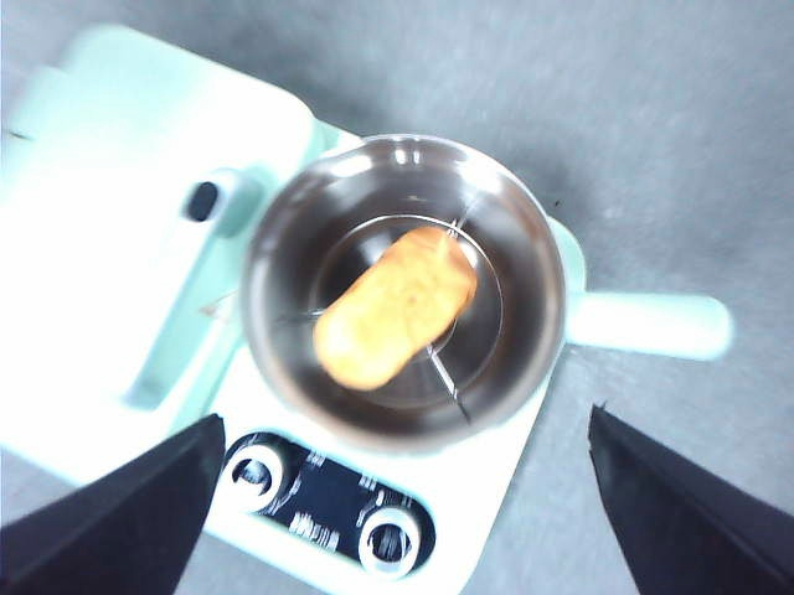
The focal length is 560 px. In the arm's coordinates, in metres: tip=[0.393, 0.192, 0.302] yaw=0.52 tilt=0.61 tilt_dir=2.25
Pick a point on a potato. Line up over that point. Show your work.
Potato: at (395, 305)
Where the gripper would land: (438, 429)
Error right in the picture ~ -0.020 m
Error up in the picture ~ 0.055 m
Picture right, in the arm's axes = (cos(yaw), sin(yaw)) = (cos(0.52), sin(0.52)) = (0.868, 0.497)
Picture up, in the arm's axes = (-sin(yaw), cos(yaw)) = (-0.497, 0.868)
Move = error right * picture right + error up * picture up = -0.020 * (0.868, 0.497) + 0.055 * (-0.497, 0.868) = (-0.045, 0.038) m
New position = tip + move = (0.393, 0.192) + (-0.045, 0.038) = (0.348, 0.230) m
Distance to move = sqrt((-0.045)**2 + 0.038**2) = 0.059 m
Lined up already (within 0.02 m)? 0.059 >= 0.02, so no
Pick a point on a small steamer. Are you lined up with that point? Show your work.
Small steamer: at (520, 248)
Where the gripper would land: (438, 429)
Error right in the picture ~ 0.038 m
Error up in the picture ~ 0.083 m
Picture right, in the arm's axes = (cos(yaw), sin(yaw)) = (cos(0.52), sin(0.52)) = (0.868, 0.497)
Picture up, in the arm's axes = (-sin(yaw), cos(yaw)) = (-0.497, 0.868)
Move = error right * picture right + error up * picture up = 0.038 * (0.868, 0.497) + 0.083 * (-0.497, 0.868) = (-0.008, 0.091) m
New position = tip + move = (0.393, 0.192) + (-0.008, 0.091) = (0.385, 0.283) m
Distance to move = sqrt((-0.008)**2 + 0.091**2) = 0.091 m
Lined up (within 0.02 m)? 0.091 >= 0.02, so no
